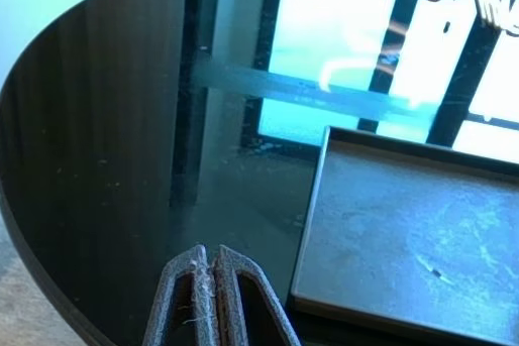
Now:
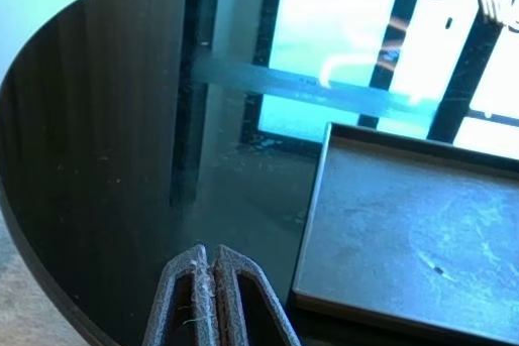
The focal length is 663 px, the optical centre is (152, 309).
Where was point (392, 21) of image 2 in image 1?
[391, 25]
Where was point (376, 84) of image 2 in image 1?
[375, 87]
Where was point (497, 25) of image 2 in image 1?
[495, 29]
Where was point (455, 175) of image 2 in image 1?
[453, 178]
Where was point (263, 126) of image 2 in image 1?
[262, 130]
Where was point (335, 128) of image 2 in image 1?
[334, 132]
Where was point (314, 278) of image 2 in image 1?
[312, 281]
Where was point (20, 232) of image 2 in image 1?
[21, 236]
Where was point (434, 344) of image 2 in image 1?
out of view
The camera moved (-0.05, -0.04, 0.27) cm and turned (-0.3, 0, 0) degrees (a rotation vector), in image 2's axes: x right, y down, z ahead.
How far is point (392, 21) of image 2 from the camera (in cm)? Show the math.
In image 1: (391, 25)
Lens distortion: small
Corrected for the turn = (391, 25) rotated by (0.3, 0, 0) degrees = (392, 21)
Parallax in x = 392 − 392 = 0 px, too small to triangulate
Depth by eye ≈ 85.5 cm
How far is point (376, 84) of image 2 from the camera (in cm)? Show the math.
In image 1: (375, 87)
Lens distortion: small
Corrected for the turn = (375, 87) rotated by (0.3, 0, 0) degrees = (375, 83)
Parallax in x = 375 − 376 = -1 px, too small to triangulate
Depth by eye ≈ 74.2 cm
